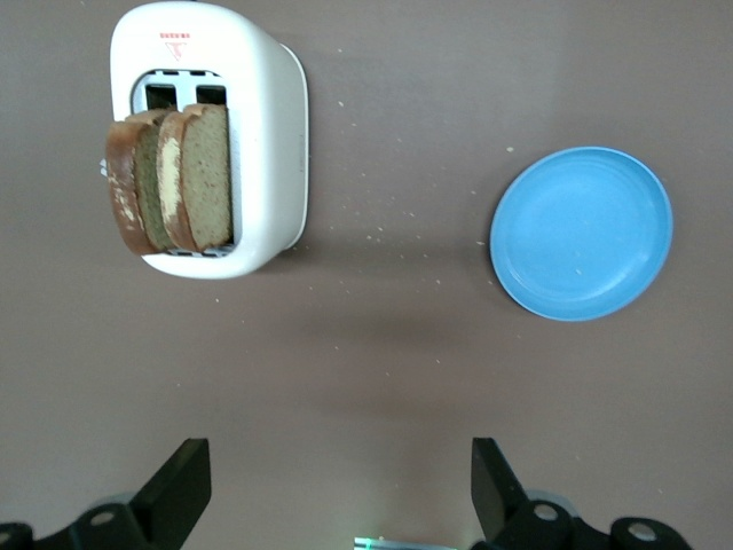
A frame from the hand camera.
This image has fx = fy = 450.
Since the bread slice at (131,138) won't move, the plate at (581,226) must go to the left in the image to meet it.
toward the plate at (581,226), the camera-relative depth direction for the bread slice: farther
In this shot, the vertical image direction of the bread slice with respect to the plate at (581,226) is up.
